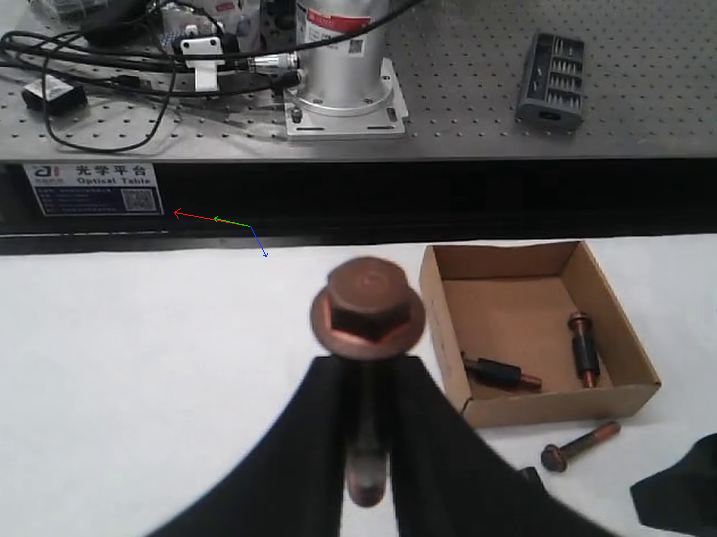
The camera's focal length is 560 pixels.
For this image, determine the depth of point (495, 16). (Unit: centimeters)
The camera depth at point (495, 16) is 78.9 cm.
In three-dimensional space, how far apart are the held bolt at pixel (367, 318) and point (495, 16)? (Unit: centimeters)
The vector from the held bolt at pixel (367, 318) to point (495, 16) has a length of 81.1 cm.
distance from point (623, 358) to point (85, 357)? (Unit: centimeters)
Measured in 3D, the distance from point (623, 358) to point (85, 357) is 43.2 cm.
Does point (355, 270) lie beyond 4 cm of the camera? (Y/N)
Y
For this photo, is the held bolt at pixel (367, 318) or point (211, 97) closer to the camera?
Looking at the held bolt at pixel (367, 318) and point (211, 97), what sits nearer the lens is the held bolt at pixel (367, 318).
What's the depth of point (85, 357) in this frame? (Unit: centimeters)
Point (85, 357) is at a depth of 45.8 cm.
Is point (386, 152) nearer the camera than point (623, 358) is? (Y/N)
N
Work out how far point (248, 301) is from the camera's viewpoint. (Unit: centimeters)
The photo places point (248, 301) at a depth of 50.5 cm.
